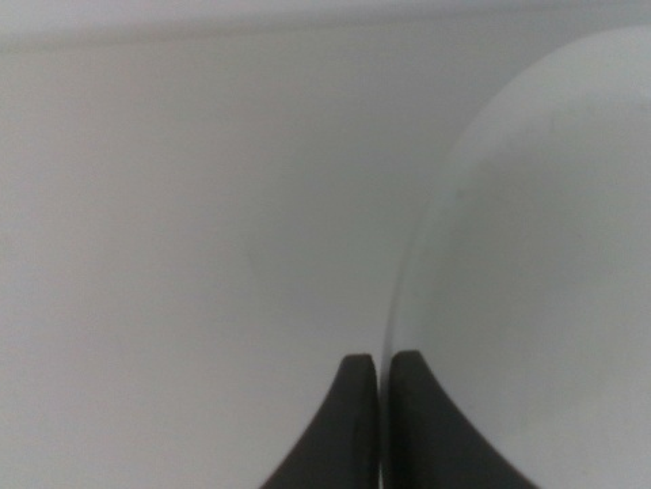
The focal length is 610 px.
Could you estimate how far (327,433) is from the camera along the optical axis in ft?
0.28

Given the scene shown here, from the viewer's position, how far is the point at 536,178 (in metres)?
0.15

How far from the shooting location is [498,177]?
5.71 inches

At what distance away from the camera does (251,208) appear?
1.104 ft

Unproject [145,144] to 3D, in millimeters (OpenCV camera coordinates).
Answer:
(-96, -54, 339)

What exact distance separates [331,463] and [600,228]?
100 millimetres

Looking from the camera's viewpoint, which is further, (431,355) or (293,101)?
(293,101)

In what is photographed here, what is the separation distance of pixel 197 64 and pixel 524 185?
26.7 cm

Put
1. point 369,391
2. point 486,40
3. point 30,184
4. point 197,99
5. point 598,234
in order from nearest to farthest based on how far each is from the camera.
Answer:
1. point 369,391
2. point 598,234
3. point 30,184
4. point 197,99
5. point 486,40

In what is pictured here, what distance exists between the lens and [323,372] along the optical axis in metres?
0.31

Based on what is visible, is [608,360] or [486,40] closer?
[608,360]

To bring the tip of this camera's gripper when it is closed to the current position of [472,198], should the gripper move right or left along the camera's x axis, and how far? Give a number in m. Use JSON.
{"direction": "right", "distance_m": 0.023}

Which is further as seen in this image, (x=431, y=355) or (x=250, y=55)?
(x=250, y=55)

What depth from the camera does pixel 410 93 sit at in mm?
389

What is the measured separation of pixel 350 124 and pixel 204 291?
13.7 cm

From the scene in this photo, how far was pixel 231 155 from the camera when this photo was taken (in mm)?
347

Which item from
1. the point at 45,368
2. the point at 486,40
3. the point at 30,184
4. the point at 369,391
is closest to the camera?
the point at 369,391

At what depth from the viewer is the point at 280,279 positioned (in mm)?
323

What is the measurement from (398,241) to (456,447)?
0.27 meters

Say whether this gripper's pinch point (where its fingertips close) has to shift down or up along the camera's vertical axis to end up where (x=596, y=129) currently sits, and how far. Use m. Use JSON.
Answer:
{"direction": "up", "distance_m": 0.059}

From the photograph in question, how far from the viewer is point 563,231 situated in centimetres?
14.6

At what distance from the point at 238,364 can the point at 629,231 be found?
8.01 inches

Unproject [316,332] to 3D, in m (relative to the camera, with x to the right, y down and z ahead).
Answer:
(-0.004, 0.045, 0.314)

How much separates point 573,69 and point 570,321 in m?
0.06

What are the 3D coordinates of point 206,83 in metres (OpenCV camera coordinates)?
(-0.068, -0.093, 0.361)

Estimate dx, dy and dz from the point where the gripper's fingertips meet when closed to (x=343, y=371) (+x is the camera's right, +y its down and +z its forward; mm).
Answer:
(-9, -9, -13)

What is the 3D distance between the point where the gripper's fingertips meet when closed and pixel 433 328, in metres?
0.03
